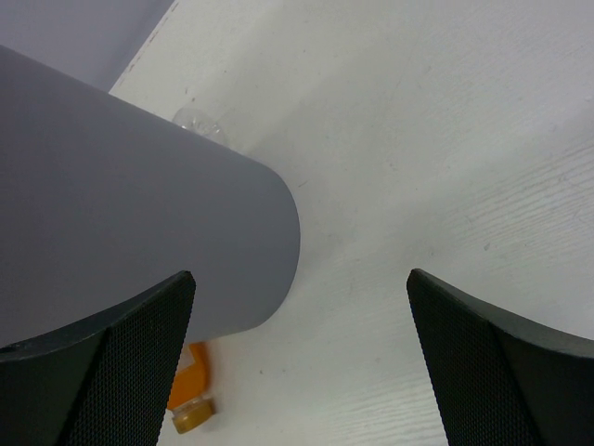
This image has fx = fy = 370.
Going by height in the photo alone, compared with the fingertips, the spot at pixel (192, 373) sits lower.
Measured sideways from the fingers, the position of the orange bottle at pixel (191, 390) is 0.120m to the left.
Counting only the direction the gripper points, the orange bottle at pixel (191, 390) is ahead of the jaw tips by 0.034m.
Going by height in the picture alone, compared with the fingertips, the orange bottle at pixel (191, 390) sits lower.
